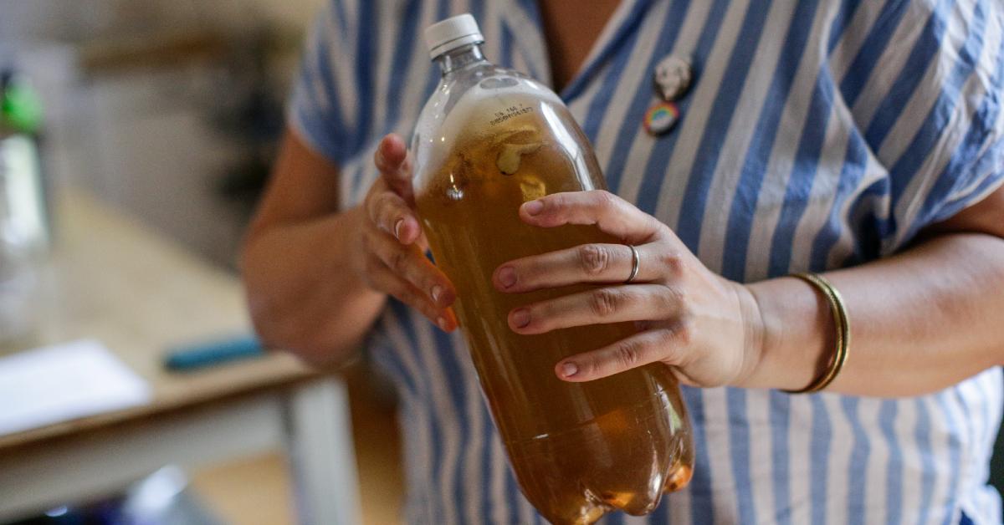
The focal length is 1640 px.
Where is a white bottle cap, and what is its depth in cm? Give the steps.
Location: (452, 34)
Edge pixels: (426, 43), (477, 25)
Size in pixels = sqrt((477 - 426)^2 + (43 - 25)^2) = 54 px
Actual size ≈ 3.0 cm
Distance = focal length * actual size / size in pixels = 1640 * 3.0 / 54 = 91.1 cm
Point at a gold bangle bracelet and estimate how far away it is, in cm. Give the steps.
Location: (840, 331)
Edge pixels: (828, 281), (828, 384)
Size in pixels = 384 - 281 = 103 px
Actual size ≈ 6.1 cm
Distance = focal length * actual size / size in pixels = 1640 * 6.1 / 103 = 97.1 cm
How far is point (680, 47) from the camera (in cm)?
103.6
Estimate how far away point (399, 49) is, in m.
1.17
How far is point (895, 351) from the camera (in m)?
0.98
